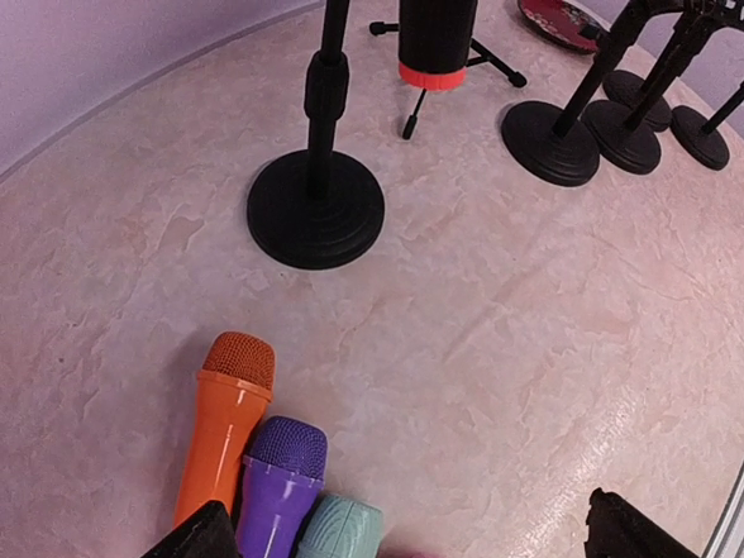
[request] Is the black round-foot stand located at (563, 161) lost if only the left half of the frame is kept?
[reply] yes
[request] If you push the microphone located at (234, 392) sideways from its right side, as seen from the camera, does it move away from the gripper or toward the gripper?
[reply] away from the gripper
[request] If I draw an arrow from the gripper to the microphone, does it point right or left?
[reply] left
